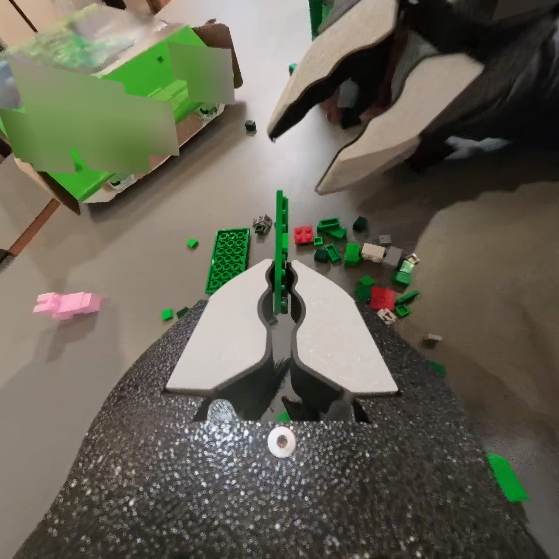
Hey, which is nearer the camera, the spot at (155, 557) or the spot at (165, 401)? The spot at (155, 557) is in front.
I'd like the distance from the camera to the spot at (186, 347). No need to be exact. The spot at (186, 347) sits about 8 cm away.
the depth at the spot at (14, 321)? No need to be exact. Its depth is about 22 cm.
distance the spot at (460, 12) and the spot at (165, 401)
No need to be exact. Around 20 cm, point to point.
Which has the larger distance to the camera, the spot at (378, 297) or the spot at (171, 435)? It would be the spot at (378, 297).
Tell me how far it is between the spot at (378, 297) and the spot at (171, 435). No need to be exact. Around 16 cm.
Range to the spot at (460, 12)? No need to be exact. The spot at (460, 12) sits about 11 cm away.
